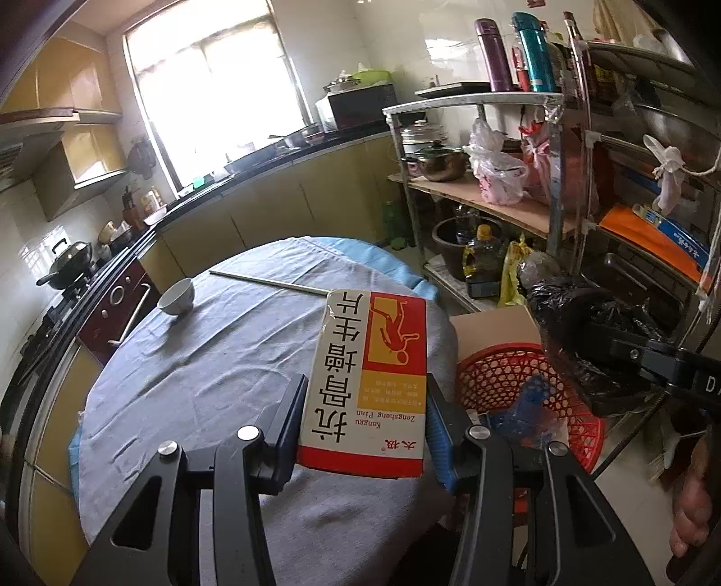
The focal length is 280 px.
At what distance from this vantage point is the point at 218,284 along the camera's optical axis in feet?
2.156

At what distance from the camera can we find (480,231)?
767 millimetres

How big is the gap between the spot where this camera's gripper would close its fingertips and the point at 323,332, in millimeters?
34

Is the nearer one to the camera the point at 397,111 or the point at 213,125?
the point at 397,111

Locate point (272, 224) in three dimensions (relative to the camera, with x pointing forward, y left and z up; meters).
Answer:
(1.449, 0.487, 0.478)

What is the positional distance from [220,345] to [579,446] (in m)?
0.600

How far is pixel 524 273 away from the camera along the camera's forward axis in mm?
148

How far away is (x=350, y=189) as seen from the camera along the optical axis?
149.2 cm

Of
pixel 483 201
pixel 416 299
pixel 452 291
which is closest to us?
pixel 416 299

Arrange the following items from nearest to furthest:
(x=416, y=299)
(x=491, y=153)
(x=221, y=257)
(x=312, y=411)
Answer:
(x=312, y=411) < (x=416, y=299) < (x=491, y=153) < (x=221, y=257)

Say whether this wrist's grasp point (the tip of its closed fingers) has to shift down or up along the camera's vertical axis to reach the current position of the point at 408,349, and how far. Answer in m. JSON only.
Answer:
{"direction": "up", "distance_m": 0.018}

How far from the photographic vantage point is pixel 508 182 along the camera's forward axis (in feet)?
1.765

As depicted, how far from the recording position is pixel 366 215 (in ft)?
5.280

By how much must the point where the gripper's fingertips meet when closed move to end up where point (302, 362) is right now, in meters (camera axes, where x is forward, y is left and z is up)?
(0.246, 0.080, -0.039)

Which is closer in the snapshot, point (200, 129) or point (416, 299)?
point (416, 299)

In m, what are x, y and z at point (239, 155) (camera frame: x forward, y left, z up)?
(1.654, 0.881, 1.125)

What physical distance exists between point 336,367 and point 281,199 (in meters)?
1.496

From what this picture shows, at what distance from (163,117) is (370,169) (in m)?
1.626

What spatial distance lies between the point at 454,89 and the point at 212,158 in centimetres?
178.0

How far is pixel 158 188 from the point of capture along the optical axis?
1.480 meters

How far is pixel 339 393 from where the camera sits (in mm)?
100

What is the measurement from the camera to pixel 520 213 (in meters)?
0.564

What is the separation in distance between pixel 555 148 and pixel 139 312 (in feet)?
4.430

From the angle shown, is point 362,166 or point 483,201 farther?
point 362,166

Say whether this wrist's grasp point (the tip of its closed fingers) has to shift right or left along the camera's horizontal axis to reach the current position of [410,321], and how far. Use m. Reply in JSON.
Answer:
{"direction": "right", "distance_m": 0.022}

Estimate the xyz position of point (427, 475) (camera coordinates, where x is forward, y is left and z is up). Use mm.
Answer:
(221, -63, -156)

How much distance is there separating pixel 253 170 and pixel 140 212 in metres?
0.973
